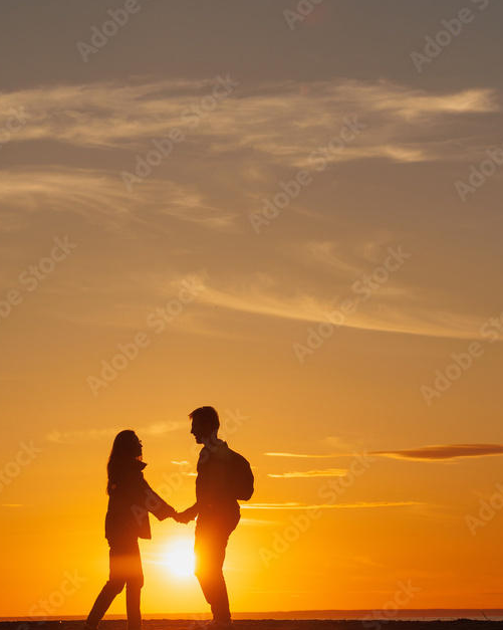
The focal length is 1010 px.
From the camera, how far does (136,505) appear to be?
12.4 meters

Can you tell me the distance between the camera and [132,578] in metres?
12.1

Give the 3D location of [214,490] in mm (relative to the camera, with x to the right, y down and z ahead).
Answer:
(-425, 2023, 11572)

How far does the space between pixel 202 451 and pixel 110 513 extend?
1.58 metres

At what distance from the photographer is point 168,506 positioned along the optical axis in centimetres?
1235

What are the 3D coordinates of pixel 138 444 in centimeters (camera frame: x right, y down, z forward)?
(-140, 161, 1257)

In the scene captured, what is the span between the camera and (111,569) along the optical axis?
39.8 feet

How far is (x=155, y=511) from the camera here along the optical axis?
1237cm

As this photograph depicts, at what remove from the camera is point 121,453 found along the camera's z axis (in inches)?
491

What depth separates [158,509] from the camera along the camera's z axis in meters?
12.3

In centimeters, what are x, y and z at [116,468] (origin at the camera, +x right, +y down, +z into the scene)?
(-165, 190, 1245)

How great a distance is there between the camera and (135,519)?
12.3 meters

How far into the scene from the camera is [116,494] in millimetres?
12415
